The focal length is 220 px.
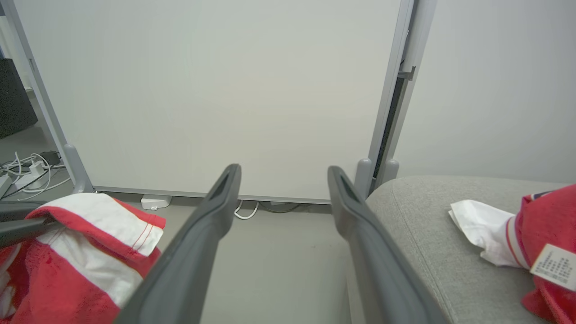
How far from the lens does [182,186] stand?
74.3 centimetres

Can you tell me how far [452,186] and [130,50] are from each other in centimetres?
76.2

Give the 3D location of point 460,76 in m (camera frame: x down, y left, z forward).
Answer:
(-0.209, -0.429, 0.520)

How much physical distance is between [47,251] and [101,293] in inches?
2.20

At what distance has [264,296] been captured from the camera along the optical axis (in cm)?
53.1

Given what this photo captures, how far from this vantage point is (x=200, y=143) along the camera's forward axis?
2.170 feet

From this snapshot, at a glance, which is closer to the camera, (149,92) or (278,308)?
(278,308)

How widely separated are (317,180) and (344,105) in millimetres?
245

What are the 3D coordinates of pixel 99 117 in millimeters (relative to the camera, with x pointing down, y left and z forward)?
(-132, 553, 640)

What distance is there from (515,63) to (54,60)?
1188 mm

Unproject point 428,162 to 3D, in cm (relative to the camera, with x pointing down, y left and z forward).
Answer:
(0.4, -42.4, 64.1)

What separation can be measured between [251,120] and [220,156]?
15.9cm

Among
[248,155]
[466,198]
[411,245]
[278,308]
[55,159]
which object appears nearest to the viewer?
[411,245]

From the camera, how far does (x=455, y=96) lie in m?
0.544

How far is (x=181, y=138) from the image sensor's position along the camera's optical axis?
2.153 feet

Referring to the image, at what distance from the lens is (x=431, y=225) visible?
0.272m

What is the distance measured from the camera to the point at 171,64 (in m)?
0.556

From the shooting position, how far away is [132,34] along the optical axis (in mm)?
527

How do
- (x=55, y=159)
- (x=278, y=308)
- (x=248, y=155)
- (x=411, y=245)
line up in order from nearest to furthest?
(x=411, y=245) → (x=278, y=308) → (x=248, y=155) → (x=55, y=159)

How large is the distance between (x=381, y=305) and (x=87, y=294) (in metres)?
0.237

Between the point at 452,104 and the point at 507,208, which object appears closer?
the point at 507,208

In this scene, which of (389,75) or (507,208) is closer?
(507,208)

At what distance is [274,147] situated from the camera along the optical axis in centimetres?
65.2
